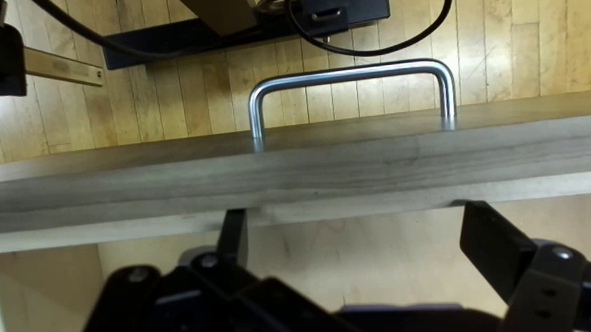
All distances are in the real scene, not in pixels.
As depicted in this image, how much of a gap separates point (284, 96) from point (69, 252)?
748mm

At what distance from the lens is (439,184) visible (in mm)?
142

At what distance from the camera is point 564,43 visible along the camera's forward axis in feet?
3.00

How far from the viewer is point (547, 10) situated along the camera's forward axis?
35.68 inches

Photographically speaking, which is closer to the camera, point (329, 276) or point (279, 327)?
point (279, 327)

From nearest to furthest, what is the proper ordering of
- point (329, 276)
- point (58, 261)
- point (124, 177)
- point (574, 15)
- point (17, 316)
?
point (124, 177), point (17, 316), point (58, 261), point (329, 276), point (574, 15)

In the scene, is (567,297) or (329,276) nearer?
(567,297)

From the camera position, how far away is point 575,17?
2.977ft

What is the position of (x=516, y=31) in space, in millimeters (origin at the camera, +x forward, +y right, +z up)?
(913, 485, 296)

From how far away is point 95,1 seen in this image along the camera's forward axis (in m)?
0.92

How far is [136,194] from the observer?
14.0cm

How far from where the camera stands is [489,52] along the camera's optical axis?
3.020 feet

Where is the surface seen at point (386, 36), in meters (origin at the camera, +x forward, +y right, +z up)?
(0.918, 0.204, 0.292)

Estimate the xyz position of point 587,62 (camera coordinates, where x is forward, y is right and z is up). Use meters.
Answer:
(0.920, 0.642, 0.228)

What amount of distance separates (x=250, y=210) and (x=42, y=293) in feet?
0.46

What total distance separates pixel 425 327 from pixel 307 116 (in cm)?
86.8

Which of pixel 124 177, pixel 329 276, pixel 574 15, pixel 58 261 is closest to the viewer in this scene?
pixel 124 177

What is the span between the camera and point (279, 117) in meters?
0.94

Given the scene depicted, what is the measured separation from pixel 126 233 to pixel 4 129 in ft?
3.40

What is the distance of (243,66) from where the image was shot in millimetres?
929

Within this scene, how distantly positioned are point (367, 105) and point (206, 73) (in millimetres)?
381

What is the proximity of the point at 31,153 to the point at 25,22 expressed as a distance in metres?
0.31
